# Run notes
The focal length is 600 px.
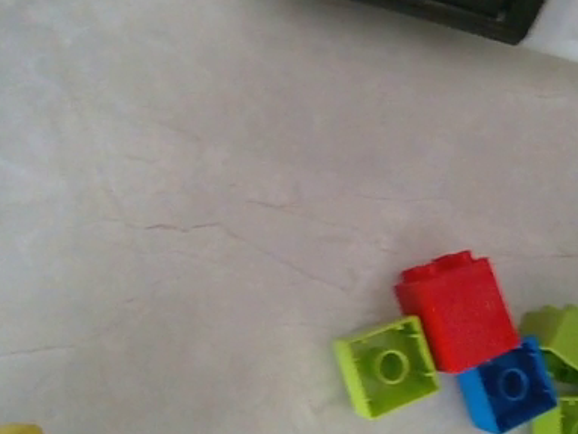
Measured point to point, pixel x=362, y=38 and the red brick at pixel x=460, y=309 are 13.1 centimeters apart.
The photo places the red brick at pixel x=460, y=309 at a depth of 22.6 centimeters.
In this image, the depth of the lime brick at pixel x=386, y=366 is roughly 23.2 centimeters.
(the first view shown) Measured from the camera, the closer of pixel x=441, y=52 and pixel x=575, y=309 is pixel x=575, y=309.
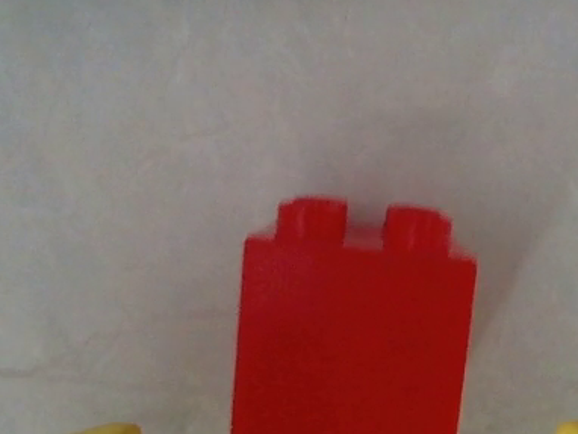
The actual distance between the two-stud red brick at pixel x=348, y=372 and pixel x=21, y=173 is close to 7.7 centimeters.
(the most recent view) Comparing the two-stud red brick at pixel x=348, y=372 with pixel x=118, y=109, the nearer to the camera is the two-stud red brick at pixel x=348, y=372.
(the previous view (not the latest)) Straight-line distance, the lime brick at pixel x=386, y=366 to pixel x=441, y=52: 15.0 centimeters.
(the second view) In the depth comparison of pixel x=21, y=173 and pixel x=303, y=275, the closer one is pixel x=303, y=275.
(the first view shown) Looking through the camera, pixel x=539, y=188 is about 27.8 centimeters away.
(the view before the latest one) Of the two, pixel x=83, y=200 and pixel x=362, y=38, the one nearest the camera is pixel x=83, y=200.
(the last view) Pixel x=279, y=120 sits 11.0 centimeters from the camera.
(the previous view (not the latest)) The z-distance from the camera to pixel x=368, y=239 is 25.7 centimeters.
